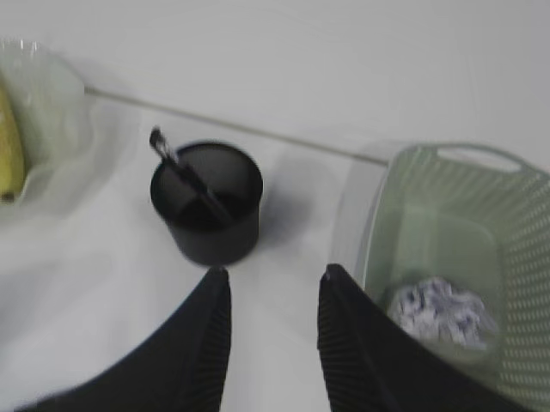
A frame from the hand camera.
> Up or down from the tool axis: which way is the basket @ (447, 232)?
down
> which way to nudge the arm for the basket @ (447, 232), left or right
right
